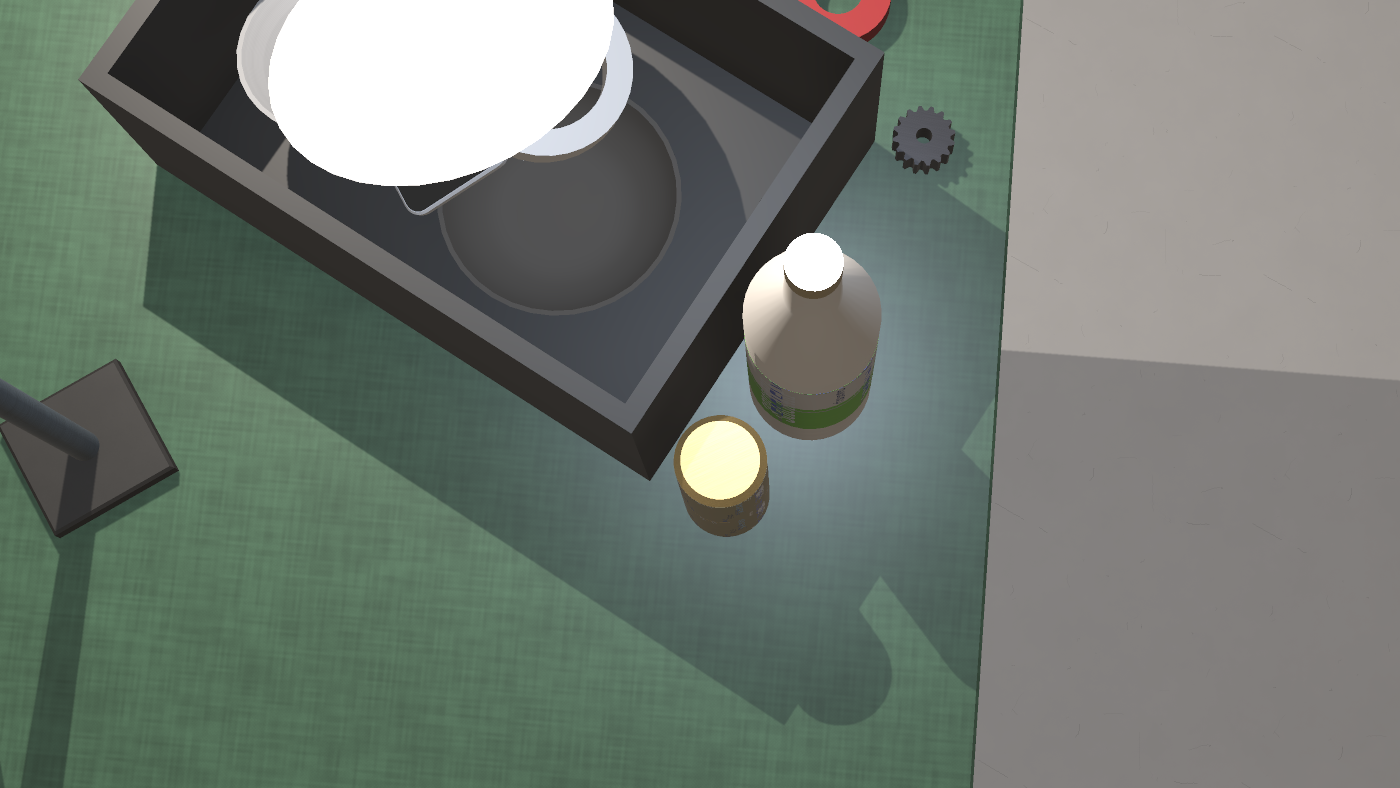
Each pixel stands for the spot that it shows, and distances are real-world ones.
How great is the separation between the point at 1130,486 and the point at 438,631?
1.088 meters

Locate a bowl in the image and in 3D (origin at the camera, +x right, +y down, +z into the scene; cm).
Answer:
(570, 219), at (-8.2, -11.0, 148.9)

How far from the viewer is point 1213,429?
2.368 meters

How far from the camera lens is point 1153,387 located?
7.803 feet

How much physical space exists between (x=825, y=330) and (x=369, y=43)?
0.354m

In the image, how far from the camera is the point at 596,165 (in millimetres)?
1495

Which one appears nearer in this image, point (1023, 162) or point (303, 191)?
point (303, 191)

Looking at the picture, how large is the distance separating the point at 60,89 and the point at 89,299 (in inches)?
5.60

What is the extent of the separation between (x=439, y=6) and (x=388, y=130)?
0.311 ft

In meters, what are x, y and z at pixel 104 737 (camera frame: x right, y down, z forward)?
(-0.365, 0.211, 1.445)

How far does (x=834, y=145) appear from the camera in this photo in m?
1.360

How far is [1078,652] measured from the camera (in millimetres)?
2331

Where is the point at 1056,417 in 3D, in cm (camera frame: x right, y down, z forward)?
(36.0, 2.4, 237.6)

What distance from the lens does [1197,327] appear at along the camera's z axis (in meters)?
2.388

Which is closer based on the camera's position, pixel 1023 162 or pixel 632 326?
pixel 632 326

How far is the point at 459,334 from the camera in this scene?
1359 mm

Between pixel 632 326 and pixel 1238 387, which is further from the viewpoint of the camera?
pixel 1238 387

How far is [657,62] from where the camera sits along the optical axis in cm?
151.1

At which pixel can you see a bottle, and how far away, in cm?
(811, 338), 124.7 cm
